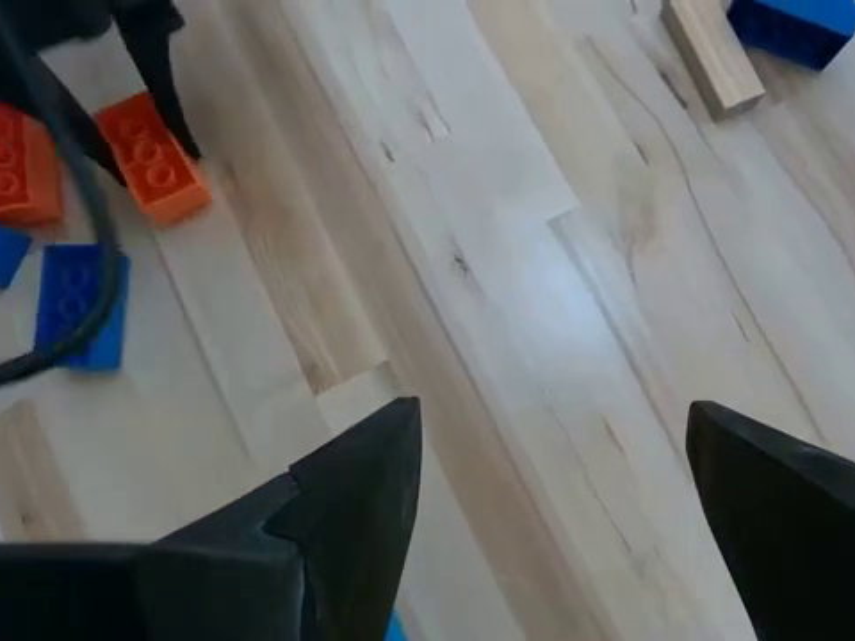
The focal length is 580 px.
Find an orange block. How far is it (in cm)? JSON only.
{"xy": [159, 170], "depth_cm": 30.2}
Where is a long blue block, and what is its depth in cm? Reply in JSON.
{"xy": [804, 29], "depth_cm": 30.4}
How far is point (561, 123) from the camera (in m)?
0.33
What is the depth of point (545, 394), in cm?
30.3
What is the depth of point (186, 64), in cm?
33.6
